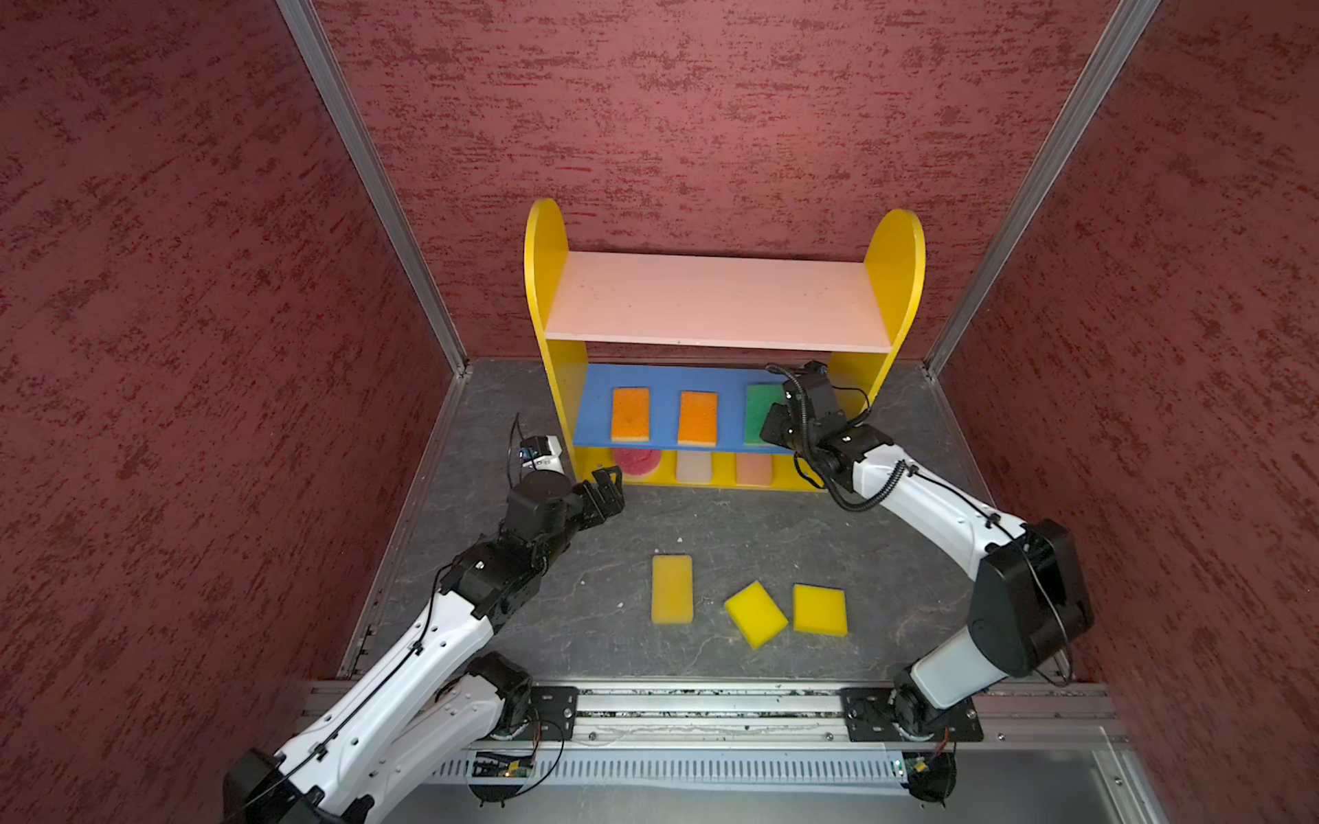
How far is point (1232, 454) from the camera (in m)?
0.60
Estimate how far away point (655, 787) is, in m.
0.70
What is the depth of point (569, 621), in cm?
84.0
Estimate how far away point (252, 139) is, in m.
0.66
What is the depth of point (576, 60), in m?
0.77
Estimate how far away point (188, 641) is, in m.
0.58
